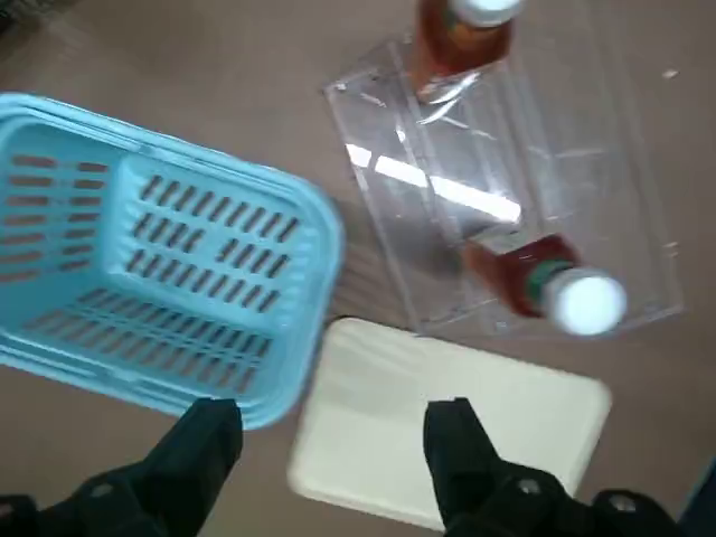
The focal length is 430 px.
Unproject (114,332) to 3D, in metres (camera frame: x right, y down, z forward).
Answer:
(-0.259, 0.063, 0.451)

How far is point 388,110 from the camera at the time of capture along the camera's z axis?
1.658 feet

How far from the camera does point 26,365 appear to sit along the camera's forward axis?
1.269 ft

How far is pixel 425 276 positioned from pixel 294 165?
0.692ft

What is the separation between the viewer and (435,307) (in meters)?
0.550

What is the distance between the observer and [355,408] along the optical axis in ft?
1.901

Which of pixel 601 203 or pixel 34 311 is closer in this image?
pixel 34 311

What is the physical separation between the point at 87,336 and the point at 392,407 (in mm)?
367

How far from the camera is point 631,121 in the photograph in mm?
501

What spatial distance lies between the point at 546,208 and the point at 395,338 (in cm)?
24.6

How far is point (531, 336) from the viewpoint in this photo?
0.554 metres

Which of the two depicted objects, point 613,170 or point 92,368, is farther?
point 613,170

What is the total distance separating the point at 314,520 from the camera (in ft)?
2.023

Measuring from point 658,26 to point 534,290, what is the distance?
0.392m

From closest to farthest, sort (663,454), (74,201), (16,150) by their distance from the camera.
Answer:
(16,150)
(74,201)
(663,454)

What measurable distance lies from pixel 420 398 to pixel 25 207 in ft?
1.581

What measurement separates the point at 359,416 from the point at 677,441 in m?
0.429

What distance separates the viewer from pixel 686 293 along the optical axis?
0.539m

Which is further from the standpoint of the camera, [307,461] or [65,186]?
[307,461]

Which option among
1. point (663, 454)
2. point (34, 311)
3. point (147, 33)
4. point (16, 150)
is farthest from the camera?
point (663, 454)

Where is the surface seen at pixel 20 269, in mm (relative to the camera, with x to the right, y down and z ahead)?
(-321, -4, 403)

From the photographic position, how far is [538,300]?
313mm

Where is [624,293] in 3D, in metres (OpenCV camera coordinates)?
(0.331, 0.026, 0.541)
